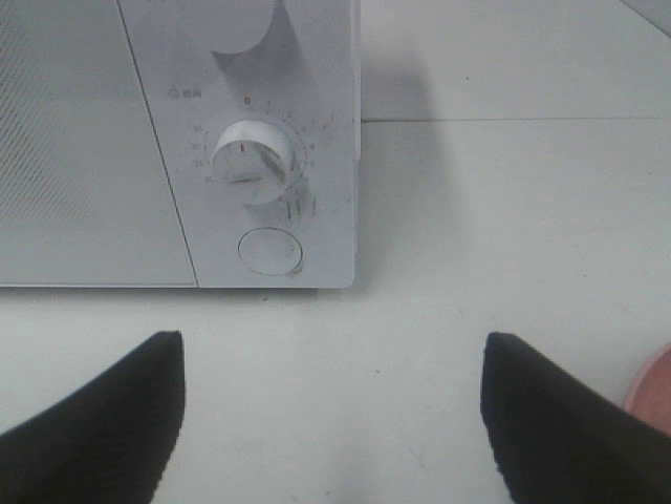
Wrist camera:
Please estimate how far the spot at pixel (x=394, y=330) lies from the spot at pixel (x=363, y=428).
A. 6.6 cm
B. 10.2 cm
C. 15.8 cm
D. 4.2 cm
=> A
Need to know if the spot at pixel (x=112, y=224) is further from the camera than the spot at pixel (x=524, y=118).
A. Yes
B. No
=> B
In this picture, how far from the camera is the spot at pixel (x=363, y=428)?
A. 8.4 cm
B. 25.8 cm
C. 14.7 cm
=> B
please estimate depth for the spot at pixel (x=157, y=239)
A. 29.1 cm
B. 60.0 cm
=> A
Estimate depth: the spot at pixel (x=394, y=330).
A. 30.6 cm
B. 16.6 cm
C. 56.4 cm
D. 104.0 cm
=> A
